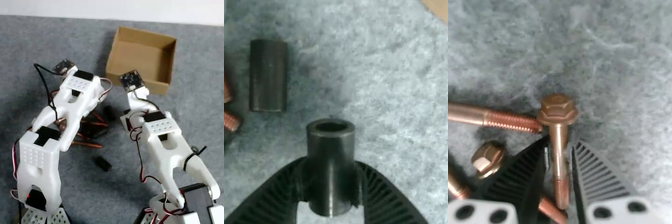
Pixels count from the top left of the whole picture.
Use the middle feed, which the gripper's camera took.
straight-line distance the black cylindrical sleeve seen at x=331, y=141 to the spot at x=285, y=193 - 2.4 centimetres
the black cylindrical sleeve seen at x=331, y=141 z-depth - 10.2 centimetres
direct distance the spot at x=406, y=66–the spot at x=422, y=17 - 2.7 centimetres
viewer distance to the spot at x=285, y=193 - 10.0 centimetres
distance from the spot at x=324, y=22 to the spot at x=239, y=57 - 4.6 centimetres
